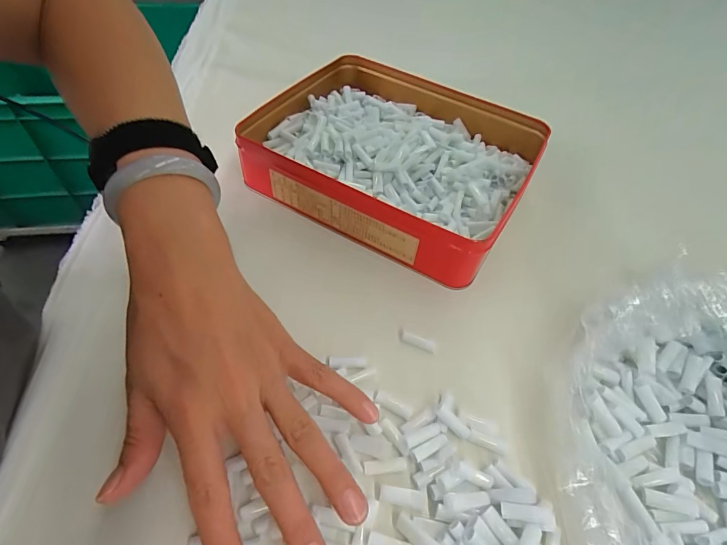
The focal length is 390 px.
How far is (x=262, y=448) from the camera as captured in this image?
0.194 metres

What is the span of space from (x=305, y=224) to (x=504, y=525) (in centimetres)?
27.3

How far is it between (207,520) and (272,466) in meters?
0.037

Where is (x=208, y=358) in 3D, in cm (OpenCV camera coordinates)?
(-8.0, 4.4, 20.1)

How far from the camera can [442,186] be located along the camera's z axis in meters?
0.356

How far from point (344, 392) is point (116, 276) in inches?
8.10

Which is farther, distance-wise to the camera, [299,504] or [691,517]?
[691,517]

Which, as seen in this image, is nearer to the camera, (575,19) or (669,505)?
(669,505)

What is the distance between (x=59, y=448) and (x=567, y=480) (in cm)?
29.8

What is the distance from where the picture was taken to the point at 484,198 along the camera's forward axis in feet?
1.113

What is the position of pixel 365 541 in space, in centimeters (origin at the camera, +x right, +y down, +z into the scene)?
(0.1, 14.5, 21.1)

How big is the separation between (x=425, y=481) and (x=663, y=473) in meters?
0.145

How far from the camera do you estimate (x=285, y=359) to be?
231 mm

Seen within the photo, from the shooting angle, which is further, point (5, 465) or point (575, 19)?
point (575, 19)

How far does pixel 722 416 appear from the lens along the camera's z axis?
0.257 m

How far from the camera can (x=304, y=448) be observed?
0.658 feet

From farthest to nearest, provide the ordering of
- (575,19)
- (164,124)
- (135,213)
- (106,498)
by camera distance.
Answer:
1. (575,19)
2. (164,124)
3. (135,213)
4. (106,498)

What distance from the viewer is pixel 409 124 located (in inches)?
15.54

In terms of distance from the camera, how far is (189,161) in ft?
0.783

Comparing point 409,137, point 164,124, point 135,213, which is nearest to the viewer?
point 135,213

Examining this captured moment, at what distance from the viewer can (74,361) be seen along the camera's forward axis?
0.269 meters

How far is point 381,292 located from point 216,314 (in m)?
0.177

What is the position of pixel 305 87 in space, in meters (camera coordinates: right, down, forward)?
(-0.060, -0.191, 0.402)
